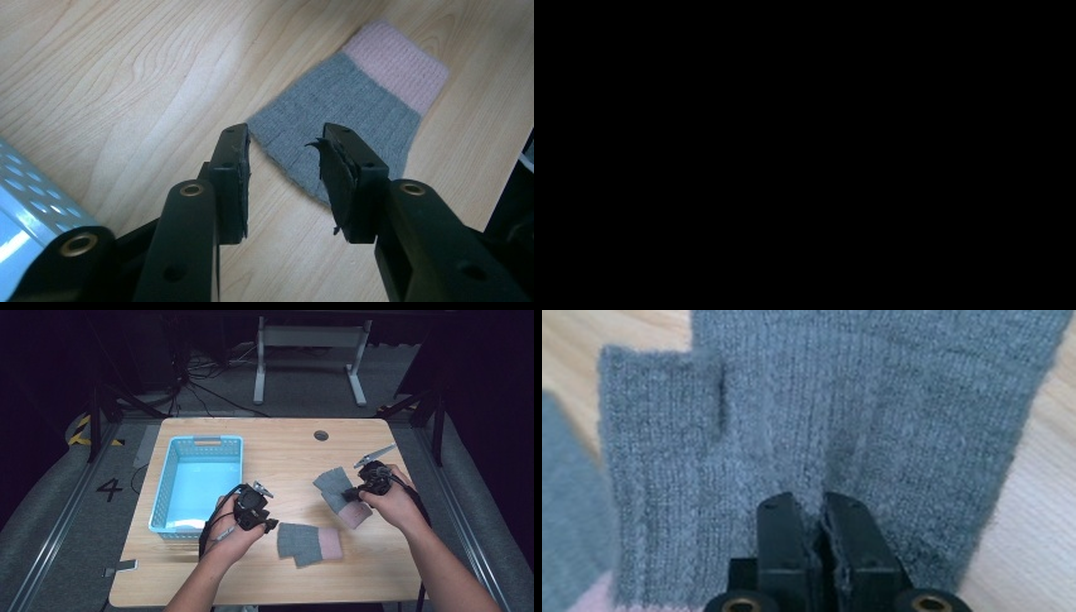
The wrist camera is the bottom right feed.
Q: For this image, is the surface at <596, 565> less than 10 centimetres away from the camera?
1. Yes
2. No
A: 2
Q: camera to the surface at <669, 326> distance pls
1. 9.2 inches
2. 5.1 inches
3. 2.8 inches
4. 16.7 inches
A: 1
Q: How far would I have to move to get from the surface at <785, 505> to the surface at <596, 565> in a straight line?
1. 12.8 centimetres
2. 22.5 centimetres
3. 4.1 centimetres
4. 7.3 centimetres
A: 1
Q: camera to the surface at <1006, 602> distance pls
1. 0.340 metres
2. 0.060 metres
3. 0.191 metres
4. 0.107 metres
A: 3
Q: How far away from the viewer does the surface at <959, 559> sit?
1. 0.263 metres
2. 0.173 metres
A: 2
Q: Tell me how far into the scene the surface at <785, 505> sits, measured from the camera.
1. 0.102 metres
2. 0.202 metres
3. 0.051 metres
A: 1
